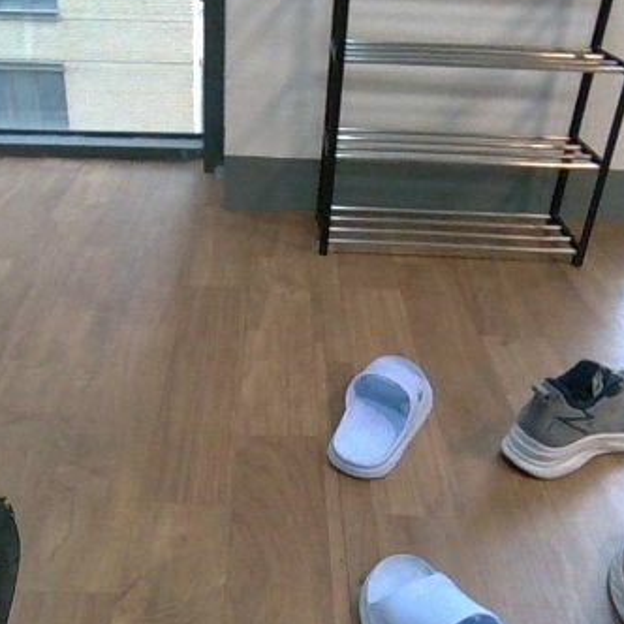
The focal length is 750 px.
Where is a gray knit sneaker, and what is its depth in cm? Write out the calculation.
Location: (591, 412)
Edge pixels: (567, 372), (596, 453)
Size in pixels = √((596 - 567)² + (453 - 372)²) = 86 px
True size ≈ 10.1 cm
Depth = focal length × true size / size in pixels = 750 × 10.1 / 86 = 88.1 cm
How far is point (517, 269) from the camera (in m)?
1.370
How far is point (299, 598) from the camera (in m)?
0.731
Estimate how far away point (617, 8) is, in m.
1.316
